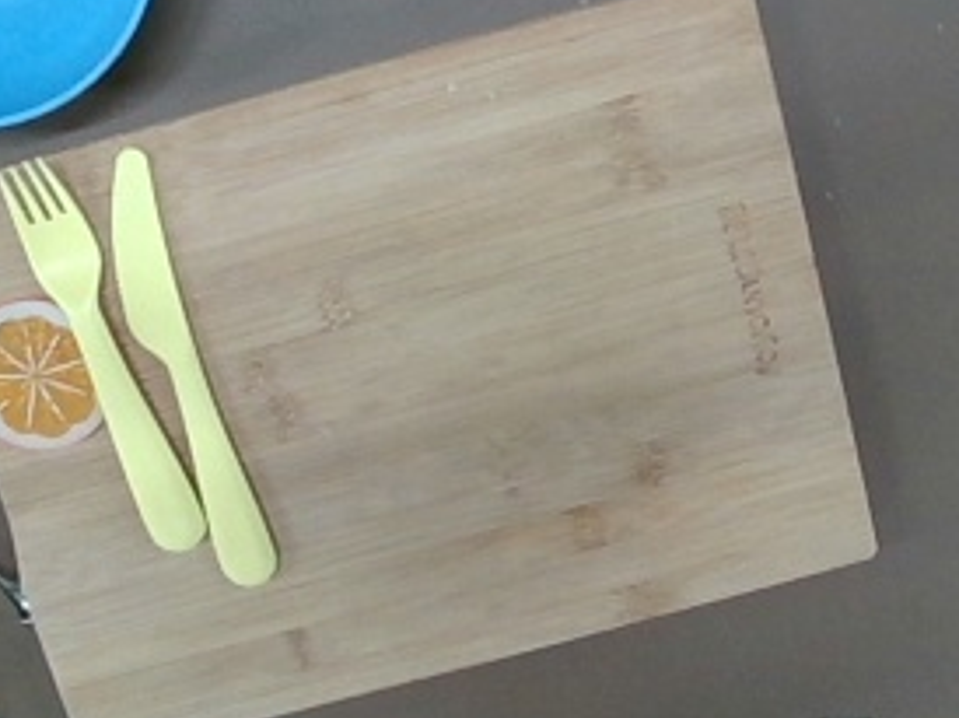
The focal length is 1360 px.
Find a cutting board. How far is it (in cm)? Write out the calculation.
Pixel: (502, 274)
Endpoints: (329, 79), (481, 659)
Size in the image = √((481 − 329)² + (659 − 79)²) = 600 px
Real size ≈ 23.4 cm
Distance = focal length × real size ÷ size in the image = 1360 × 23.4 ÷ 600 = 53.0 cm
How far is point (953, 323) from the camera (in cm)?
53.3
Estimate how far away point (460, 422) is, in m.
0.519
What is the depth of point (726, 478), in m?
0.527
